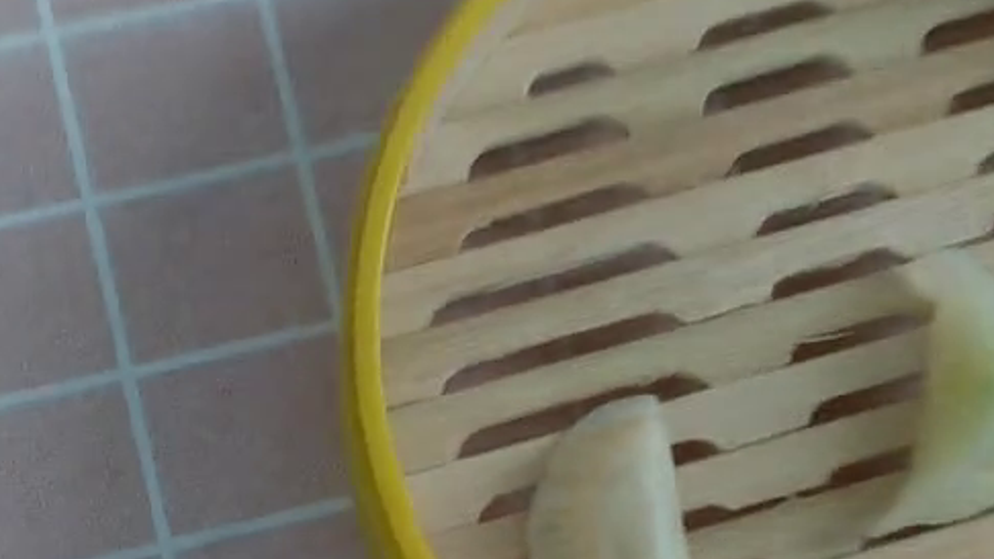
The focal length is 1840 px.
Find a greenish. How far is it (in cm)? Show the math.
Pixel: (972, 394)
Edge pixels: (954, 520), (987, 270)
Apparent size = √((987 - 954)² + (520 - 270)²) = 252 px
Real size ≈ 5.2 cm
Distance = focal length · real size / apparent size = 1840 · 5.2 / 252 = 38.0 cm
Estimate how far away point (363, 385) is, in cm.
34.2
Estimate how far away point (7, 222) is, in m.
0.408
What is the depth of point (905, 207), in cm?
39.4
